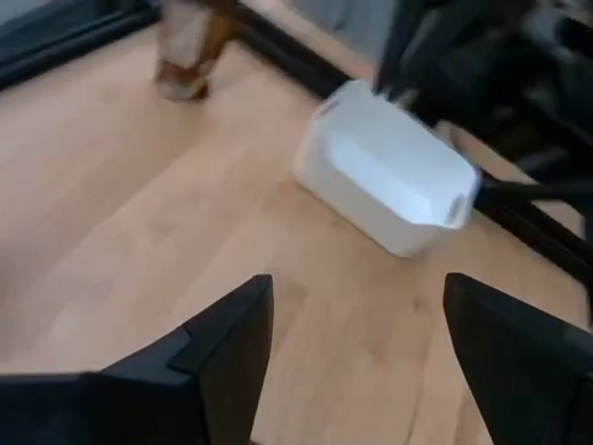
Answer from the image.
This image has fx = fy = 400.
Query: Say the depth of the point at column 12, row 344. Tell me briefly.
Result: About 280 mm.
Query: Using depth, how far is the point at column 455, row 403 from the point at column 211, row 254? Tell me briefly.
Result: About 279 mm, straight-line.
Query: For this photo, is the point at column 360, row 263 or the point at column 211, row 254 closer to the camera? Tell me briefly.
Result: The point at column 211, row 254 is the nearer one.
Query: What is the distance between the camera and the point at column 68, row 78? Tell me briefly.
Result: Looks like 423 mm.
Query: What's the depth to the point at column 455, row 403? Tell me briefly.
Result: Approximately 384 mm.
Query: What is the Euclidean distance between the point at column 0, row 399 and the point at column 12, row 344? Tell me briefly.
Result: Straight line: 303 mm.
Query: Depth comparison between the point at column 80, row 279 and the point at column 0, row 399: which is farther? Tell me briefly.
Result: Probably the point at column 80, row 279.
Query: Give me the direct distance from the point at column 80, row 279 to the point at column 360, row 263. Tell me briefly.
Result: Somewhere around 265 mm.
